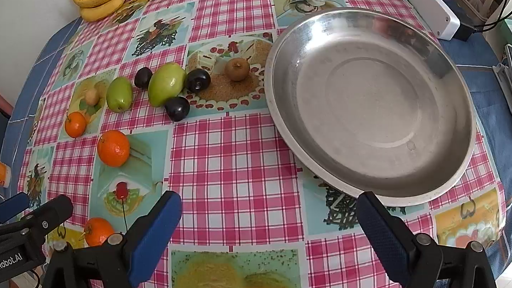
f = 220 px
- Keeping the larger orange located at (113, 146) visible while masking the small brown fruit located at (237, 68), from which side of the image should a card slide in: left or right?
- right
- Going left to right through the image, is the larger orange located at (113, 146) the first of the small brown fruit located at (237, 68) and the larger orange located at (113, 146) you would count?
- yes
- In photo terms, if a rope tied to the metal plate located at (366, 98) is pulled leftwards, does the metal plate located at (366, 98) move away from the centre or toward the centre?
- toward the centre
